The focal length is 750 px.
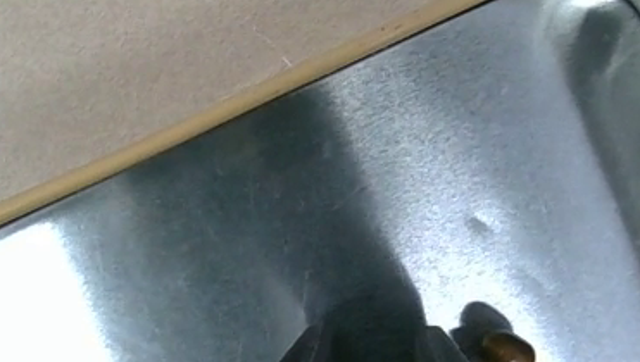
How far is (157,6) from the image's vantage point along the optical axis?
0.495 ft

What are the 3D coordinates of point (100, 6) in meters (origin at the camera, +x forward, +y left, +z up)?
(0.151, 0.041, 0.033)

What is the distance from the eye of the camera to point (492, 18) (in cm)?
14.9

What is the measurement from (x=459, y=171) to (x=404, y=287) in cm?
2.6

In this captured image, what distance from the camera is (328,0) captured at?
5.98 inches

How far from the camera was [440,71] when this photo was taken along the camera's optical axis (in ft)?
0.491

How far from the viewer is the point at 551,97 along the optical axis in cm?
15.1

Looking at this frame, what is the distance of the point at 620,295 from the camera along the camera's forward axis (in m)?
0.153

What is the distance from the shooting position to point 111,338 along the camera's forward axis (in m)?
0.150

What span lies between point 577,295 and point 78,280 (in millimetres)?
101

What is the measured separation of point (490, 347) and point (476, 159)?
0.039m

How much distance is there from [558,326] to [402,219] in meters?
0.041

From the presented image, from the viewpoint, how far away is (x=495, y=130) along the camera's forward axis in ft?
0.494

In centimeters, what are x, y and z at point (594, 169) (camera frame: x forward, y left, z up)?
(15.2, -5.7, 0.2)

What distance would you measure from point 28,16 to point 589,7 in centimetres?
10.8

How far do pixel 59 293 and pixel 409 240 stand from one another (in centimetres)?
7.0

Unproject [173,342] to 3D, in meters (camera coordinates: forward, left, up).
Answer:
(0.151, 0.029, -0.033)

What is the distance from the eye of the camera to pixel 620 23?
0.150 m
